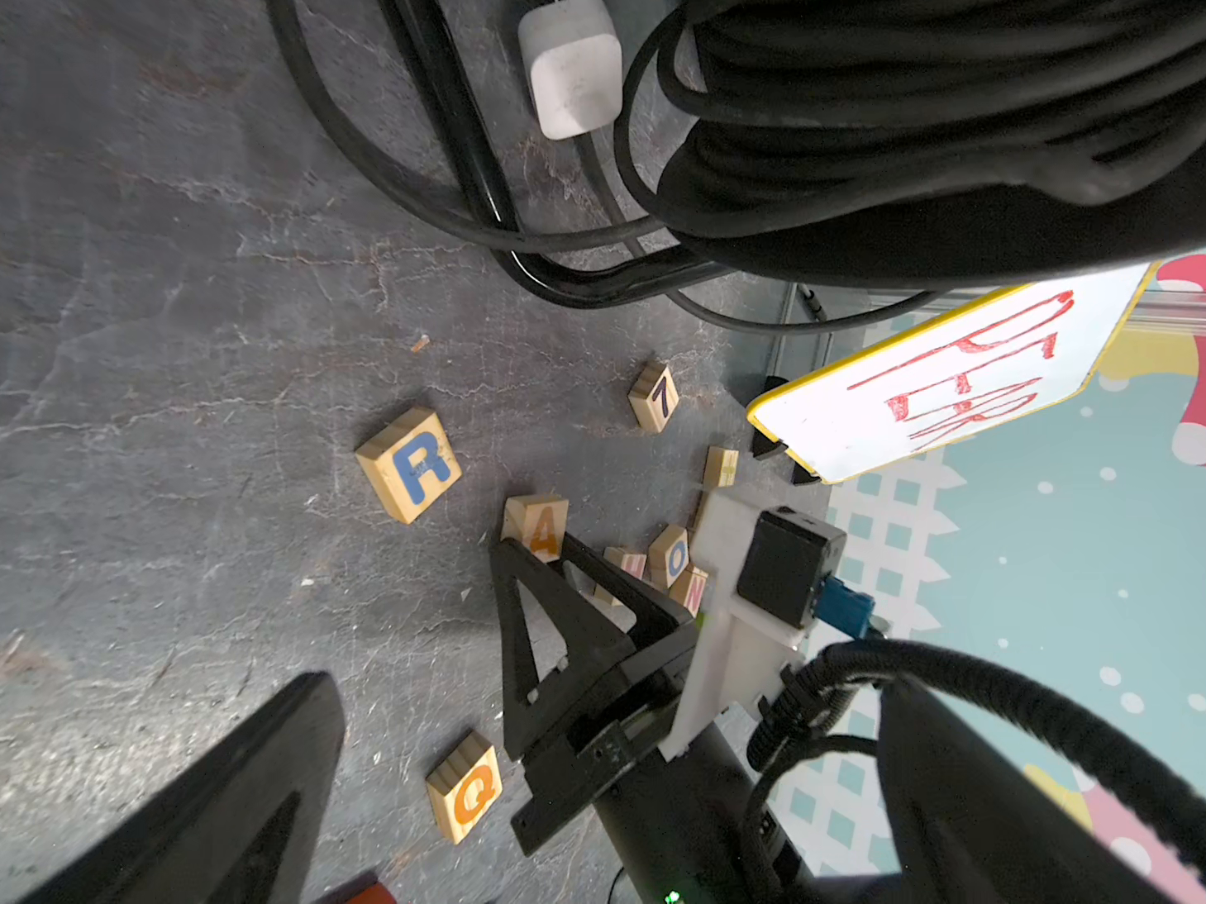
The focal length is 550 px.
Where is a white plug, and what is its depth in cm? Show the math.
Location: (572, 54)
Edge pixels: (527, 79), (622, 53)
Span in pixels = √((622 - 527)² + (79 - 53)²) = 98 px
Actual span ≈ 3.8 cm
Distance from the camera = focal length × actual span / span in pixels = 550 × 3.8 / 98 = 21.3 cm
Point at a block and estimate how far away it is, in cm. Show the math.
Location: (407, 458)
Edge pixels: (385, 428), (438, 498)
Span in pixels = √((438 - 385)² + (498 - 428)²) = 88 px
Actual span ≈ 3.3 cm
Distance from the camera = focal length × actual span / span in pixels = 550 × 3.3 / 88 = 20.6 cm
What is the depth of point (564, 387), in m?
0.29
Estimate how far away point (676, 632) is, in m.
0.25
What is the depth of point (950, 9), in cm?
12.8
